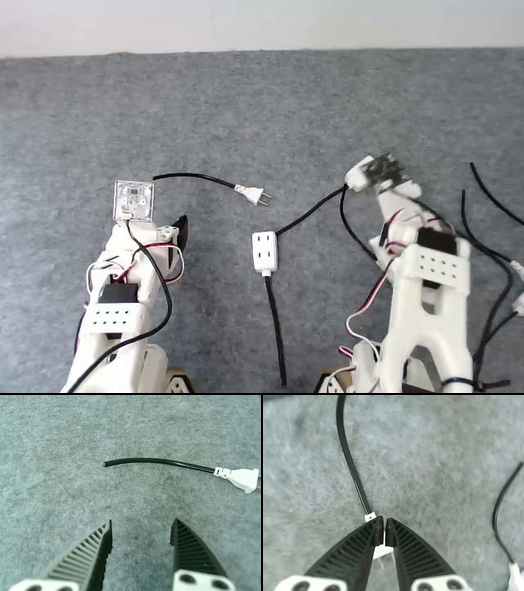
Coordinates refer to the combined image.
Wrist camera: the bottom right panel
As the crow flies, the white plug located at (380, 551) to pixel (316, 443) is 11.0 centimeters.
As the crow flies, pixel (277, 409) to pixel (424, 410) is 11.7 centimeters.
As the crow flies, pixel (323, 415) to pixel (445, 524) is 14.7 centimeters.
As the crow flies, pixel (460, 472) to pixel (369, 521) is 10.8 centimeters.
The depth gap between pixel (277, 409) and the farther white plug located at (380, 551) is 3.7 centimeters.
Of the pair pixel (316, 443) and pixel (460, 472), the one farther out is pixel (460, 472).
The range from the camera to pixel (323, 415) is 14.5 centimeters.
